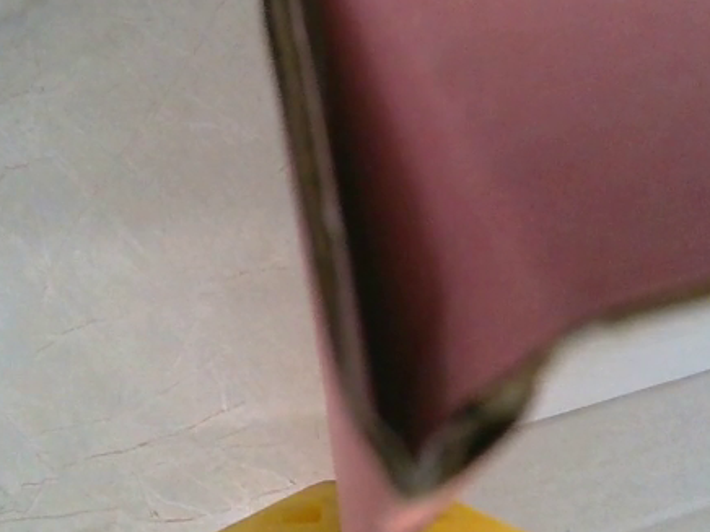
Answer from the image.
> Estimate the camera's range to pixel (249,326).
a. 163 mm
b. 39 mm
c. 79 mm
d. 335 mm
a
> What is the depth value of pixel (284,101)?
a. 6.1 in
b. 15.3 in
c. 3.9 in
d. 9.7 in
a
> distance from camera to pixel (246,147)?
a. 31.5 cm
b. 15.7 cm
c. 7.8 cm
b
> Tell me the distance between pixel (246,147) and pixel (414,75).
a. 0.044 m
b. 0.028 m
a
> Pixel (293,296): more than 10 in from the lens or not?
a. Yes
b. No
b
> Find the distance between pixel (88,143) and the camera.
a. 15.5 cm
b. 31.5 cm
a
